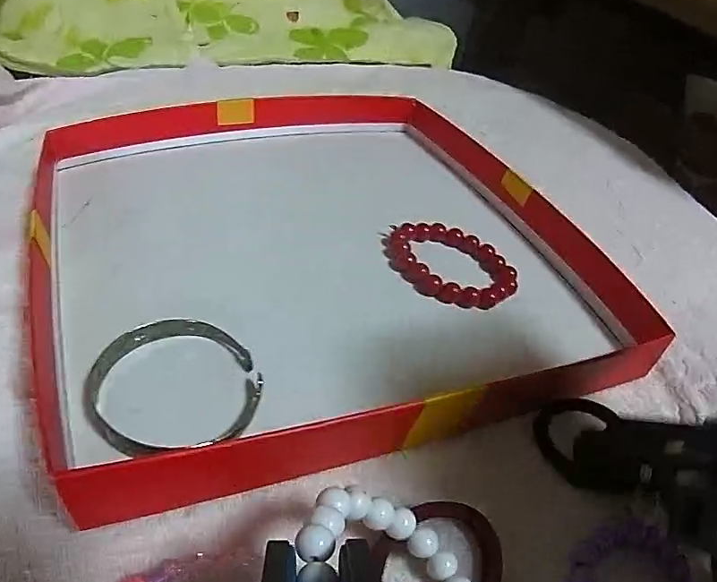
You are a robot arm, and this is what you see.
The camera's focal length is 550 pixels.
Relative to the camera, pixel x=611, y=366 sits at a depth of 0.22 meters.
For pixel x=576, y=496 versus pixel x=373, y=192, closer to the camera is pixel x=576, y=496.
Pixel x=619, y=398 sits 0.23 meters from the camera.
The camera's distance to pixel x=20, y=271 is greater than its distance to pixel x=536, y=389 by 0.04 meters.
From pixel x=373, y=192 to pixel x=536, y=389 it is 0.17 meters.
